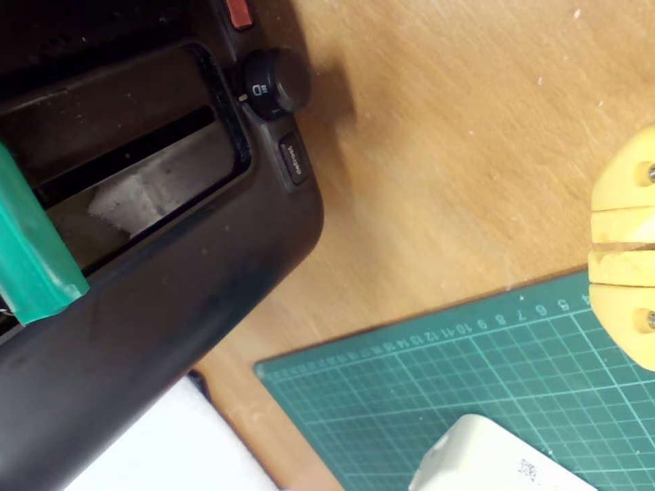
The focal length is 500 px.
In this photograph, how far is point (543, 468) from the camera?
377 millimetres

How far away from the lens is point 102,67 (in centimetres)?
20.8

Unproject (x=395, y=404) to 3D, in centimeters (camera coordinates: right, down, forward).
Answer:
(6.0, 14.2, 45.1)

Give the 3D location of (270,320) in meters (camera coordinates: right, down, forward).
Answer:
(-0.056, 0.073, 0.490)

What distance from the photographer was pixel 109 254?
0.686ft

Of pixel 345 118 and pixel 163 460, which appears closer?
pixel 345 118

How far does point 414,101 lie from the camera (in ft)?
0.997

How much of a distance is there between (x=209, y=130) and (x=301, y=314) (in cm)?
24.1

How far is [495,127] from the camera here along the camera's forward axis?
0.287m

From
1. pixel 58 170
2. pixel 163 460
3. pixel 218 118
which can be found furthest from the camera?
pixel 163 460

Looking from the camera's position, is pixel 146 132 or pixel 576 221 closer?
pixel 146 132

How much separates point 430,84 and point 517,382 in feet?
0.709

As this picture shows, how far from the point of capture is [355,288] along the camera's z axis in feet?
1.335

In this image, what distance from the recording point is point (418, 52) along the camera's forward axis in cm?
28.8

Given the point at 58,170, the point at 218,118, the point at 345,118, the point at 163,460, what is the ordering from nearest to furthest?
the point at 58,170 → the point at 218,118 → the point at 345,118 → the point at 163,460

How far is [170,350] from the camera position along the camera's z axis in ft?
0.775

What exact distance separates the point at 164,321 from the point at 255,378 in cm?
34.9

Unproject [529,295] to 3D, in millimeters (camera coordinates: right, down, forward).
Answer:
(128, 32, 325)

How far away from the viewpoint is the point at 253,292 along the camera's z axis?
28.5cm

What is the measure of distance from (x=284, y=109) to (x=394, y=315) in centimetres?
19.4

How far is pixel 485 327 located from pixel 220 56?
244mm

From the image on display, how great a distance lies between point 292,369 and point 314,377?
27 mm
